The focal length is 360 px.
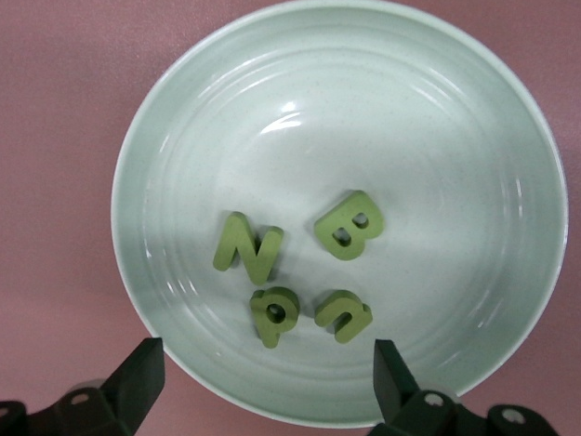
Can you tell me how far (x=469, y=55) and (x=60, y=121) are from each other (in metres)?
0.193

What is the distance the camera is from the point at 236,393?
191 mm

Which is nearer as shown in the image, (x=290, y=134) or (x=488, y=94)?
(x=488, y=94)

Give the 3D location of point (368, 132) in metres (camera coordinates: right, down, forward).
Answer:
(0.036, -0.040, 0.167)

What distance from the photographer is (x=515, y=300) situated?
0.164m

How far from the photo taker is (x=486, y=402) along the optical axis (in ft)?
0.676

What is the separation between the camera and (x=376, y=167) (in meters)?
0.171

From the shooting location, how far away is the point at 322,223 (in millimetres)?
173

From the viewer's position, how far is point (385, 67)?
15.5 cm

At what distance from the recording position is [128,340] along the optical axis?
0.220 meters

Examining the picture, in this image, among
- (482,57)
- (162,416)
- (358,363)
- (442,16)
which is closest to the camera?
(482,57)

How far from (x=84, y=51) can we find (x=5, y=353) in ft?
0.652

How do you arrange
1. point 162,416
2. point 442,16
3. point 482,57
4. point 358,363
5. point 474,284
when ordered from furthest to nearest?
point 162,416, point 358,363, point 474,284, point 442,16, point 482,57

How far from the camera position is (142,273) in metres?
0.181

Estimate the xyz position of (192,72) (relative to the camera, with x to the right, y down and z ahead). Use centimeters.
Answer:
(-4.1, -6.1, 15.1)

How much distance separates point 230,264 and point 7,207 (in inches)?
5.24

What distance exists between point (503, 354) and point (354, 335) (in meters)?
0.069

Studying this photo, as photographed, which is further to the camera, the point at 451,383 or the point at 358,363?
the point at 358,363

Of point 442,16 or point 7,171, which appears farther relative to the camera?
point 7,171

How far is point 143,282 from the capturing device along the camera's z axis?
18.1cm

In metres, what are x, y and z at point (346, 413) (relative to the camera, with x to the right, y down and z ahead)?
(0.030, 0.103, 0.188)

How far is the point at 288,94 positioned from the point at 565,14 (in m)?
0.120
